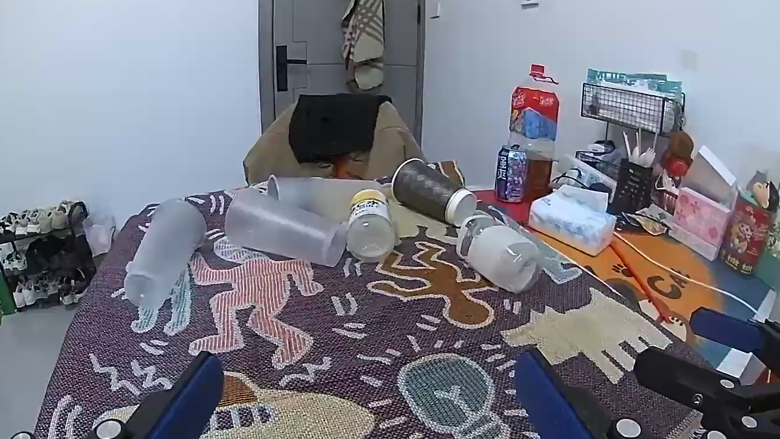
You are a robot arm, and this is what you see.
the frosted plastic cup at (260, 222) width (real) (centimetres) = 7.0
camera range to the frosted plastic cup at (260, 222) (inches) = 18.7
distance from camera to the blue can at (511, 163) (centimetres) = 68.1
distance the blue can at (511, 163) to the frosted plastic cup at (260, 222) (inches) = 19.6
